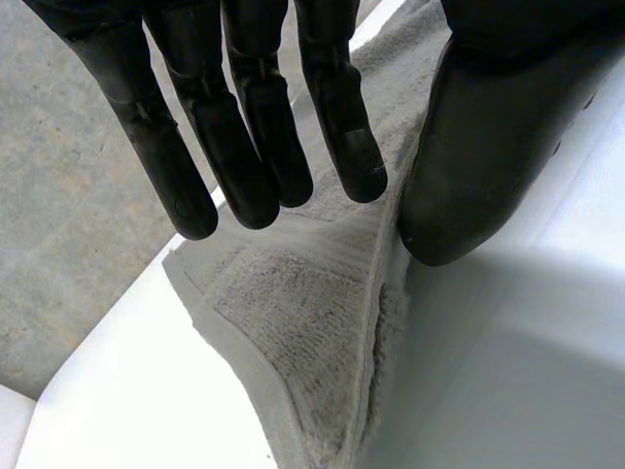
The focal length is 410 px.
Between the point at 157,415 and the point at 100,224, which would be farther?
the point at 100,224

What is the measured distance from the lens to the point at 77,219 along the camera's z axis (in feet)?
1.793

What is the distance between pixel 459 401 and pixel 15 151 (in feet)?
1.895

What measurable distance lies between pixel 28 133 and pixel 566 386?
61.1cm

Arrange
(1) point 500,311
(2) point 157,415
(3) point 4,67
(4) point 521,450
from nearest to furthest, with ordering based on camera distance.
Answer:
(4) point 521,450, (1) point 500,311, (2) point 157,415, (3) point 4,67

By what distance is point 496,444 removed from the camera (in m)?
0.161

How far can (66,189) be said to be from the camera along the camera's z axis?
537 mm

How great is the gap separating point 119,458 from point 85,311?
1.069 feet

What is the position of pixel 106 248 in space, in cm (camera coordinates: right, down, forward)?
(-28.8, 2.0, 56.6)

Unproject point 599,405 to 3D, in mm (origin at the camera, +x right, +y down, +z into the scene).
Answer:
(111, 66, 153)

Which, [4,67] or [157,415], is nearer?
[157,415]

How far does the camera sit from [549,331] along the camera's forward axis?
0.181 meters

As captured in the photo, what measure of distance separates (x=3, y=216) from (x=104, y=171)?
0.131 meters

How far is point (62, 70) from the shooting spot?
52.1 centimetres

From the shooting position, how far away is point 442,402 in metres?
0.184

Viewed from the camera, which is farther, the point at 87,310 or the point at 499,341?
the point at 87,310

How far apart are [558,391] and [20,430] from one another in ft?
1.787

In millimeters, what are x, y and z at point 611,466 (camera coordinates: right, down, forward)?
(105, 82, 140)

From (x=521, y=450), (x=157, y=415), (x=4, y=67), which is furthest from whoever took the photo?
(x=4, y=67)

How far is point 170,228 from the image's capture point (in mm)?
602

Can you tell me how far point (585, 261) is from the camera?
0.194 meters

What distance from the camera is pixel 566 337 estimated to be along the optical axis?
0.175 meters

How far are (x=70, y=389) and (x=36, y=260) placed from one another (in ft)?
0.594
